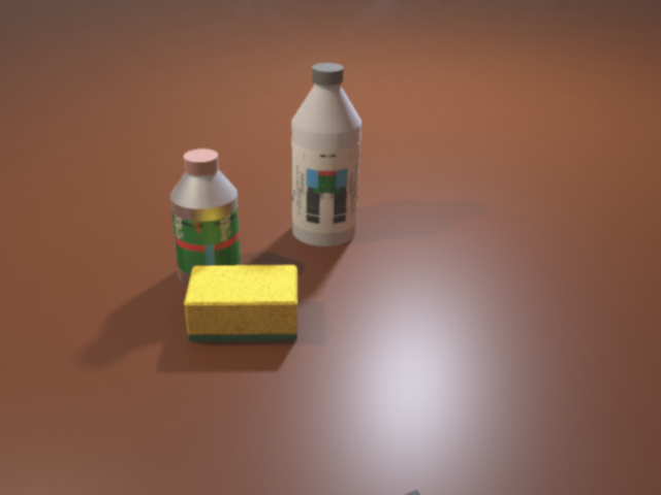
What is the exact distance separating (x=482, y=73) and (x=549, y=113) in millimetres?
229

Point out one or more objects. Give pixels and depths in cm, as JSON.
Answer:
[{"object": "bottle", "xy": [325, 162], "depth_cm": 66.4}, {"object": "sponge", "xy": [242, 303], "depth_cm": 55.1}]

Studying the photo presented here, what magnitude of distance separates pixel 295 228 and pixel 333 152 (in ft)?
0.333

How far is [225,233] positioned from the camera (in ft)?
2.013

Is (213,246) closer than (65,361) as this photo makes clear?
No

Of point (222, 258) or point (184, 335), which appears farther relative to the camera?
point (222, 258)

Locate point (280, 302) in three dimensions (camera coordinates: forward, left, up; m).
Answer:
(0.553, 0.041, -0.045)

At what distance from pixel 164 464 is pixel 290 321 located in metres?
0.157

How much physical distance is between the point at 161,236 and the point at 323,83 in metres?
0.236

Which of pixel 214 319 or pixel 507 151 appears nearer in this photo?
pixel 214 319

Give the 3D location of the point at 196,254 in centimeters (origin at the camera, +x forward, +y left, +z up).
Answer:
(61.5, 12.0, -0.6)

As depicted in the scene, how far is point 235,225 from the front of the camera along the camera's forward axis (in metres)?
0.624

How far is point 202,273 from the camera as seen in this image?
58.7 centimetres

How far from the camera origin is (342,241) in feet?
2.345

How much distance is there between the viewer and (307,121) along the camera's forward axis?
2.150ft

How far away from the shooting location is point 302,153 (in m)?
0.669

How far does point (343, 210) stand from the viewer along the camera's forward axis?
697 mm

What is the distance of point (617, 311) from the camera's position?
621mm
